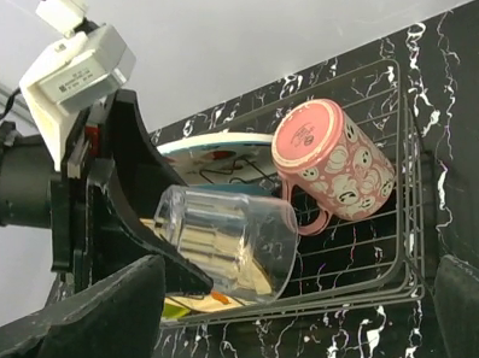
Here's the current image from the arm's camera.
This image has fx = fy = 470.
Along the line the hand is pointing, how far ahead of the fingertips does the pink mug lie? Measure in centimetres. Tell me briefly. Still 24.0 cm.
sideways move needed to align with the dish rack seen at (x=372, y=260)? Measure in centimetres. Tell me briefly. Looks like 8.1 cm right.
Measure the sideways offset of the pink mug from the jaws. Measure in centimetres. Tell me briefly. Around 2.5 cm right.
Forward gap along the tool axis between gripper tips and the dish rack? Measure in centimetres. Tell me briefly. 20.6 cm.
